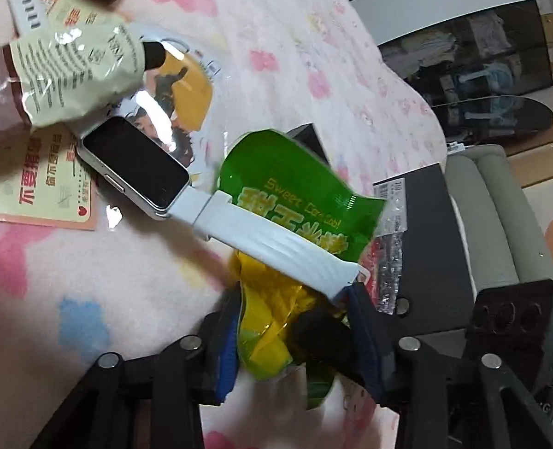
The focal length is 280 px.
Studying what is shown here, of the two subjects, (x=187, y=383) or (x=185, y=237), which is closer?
(x=187, y=383)

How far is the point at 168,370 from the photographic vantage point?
66 mm

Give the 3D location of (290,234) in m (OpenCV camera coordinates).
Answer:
(0.005, 0.003, 0.101)

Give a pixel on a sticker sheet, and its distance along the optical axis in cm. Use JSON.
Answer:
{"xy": [179, 84], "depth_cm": 11.2}

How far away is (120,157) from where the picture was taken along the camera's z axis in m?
0.078

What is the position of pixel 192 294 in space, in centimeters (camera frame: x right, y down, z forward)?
(-3.1, 2.5, 9.8)

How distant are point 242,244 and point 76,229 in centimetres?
5.4

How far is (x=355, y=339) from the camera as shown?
3.62 inches

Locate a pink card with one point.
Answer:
(36, 198)

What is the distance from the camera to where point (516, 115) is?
1574mm

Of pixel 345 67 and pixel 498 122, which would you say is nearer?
pixel 345 67

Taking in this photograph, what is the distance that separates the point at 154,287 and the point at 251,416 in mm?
70

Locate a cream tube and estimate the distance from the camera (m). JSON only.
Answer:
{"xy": [82, 70], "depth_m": 0.057}

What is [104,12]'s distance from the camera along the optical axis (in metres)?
0.080

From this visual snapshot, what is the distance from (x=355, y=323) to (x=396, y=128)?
90.0 cm

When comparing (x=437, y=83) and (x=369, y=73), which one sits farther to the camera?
(x=437, y=83)

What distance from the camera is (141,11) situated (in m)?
0.096

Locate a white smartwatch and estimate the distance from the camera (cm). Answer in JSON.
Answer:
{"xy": [137, 161], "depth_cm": 8.2}

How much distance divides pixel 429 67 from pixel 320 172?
2.146 meters

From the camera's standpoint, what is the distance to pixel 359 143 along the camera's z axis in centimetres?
33.9

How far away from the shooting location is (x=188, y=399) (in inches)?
2.28
